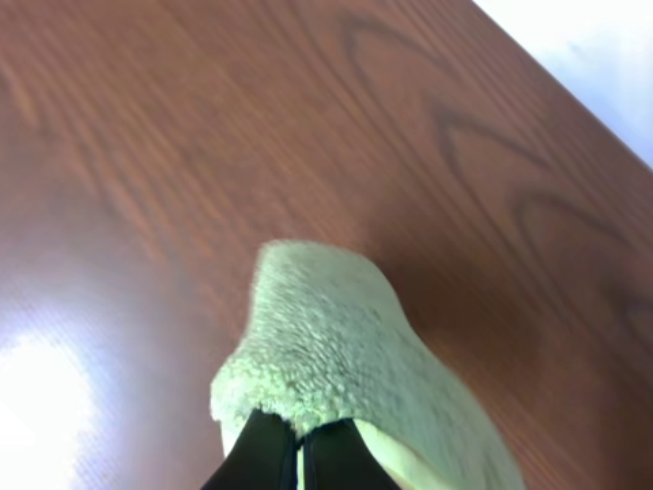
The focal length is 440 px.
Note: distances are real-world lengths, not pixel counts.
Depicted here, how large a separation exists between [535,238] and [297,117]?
212mm

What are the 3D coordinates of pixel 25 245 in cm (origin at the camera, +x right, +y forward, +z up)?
(-22.1, 30.5, -0.1)

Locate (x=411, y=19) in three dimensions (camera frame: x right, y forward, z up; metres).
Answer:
(0.072, 0.383, 0.193)

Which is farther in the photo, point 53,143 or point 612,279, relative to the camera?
point 612,279

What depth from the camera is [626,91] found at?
0.36 metres

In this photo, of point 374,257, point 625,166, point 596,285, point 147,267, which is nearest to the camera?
point 147,267

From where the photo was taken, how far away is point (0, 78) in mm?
324

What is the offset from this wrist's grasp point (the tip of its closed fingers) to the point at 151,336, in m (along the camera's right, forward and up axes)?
(-0.118, 0.212, -0.031)

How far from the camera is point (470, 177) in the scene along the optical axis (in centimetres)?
36.4

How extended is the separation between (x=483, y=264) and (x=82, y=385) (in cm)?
30.9

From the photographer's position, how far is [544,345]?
0.35m

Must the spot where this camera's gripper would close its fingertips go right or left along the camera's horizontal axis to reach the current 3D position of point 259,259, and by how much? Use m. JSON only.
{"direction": "left", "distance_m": 0.043}

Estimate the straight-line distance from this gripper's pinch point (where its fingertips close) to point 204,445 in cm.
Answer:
24.3

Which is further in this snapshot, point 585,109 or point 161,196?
point 585,109

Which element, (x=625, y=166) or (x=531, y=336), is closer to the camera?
(x=531, y=336)

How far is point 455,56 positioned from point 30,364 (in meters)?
0.41

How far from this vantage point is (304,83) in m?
0.36

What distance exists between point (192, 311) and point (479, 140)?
0.27 m

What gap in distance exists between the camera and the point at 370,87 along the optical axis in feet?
1.20

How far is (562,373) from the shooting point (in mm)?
346

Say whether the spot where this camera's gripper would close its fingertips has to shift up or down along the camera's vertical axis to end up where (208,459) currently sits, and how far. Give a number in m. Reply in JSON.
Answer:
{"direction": "down", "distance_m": 0.114}

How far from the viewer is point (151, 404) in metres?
0.30

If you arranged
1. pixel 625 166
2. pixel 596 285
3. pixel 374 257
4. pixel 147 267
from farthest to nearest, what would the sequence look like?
pixel 625 166, pixel 596 285, pixel 374 257, pixel 147 267

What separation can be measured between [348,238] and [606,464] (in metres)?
0.25

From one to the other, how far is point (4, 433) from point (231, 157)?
25.1 cm

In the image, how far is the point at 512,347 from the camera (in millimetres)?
344

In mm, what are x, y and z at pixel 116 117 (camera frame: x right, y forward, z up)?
(-164, 331, 99)
